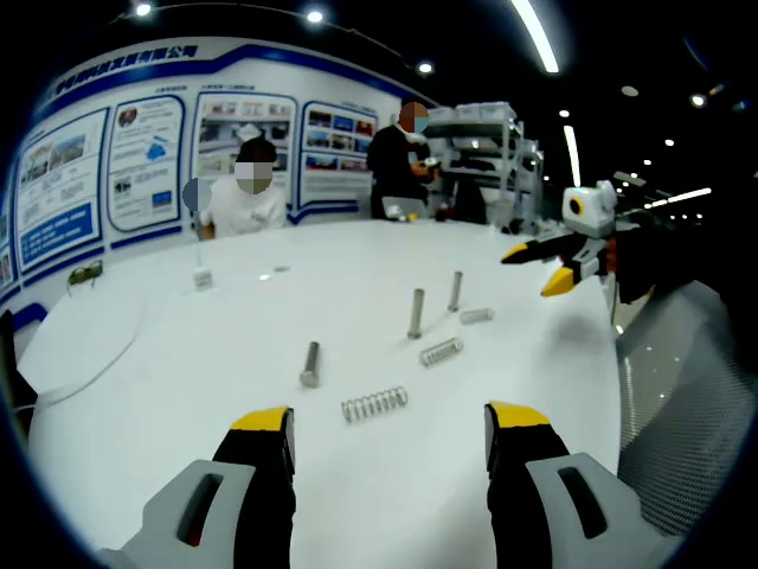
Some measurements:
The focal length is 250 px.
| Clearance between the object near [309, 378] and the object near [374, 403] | 36 mm |
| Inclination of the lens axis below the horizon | 21° |
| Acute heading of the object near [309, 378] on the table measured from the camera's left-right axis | 89° |
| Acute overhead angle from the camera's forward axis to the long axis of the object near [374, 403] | 65° |
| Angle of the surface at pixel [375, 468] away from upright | 90° |
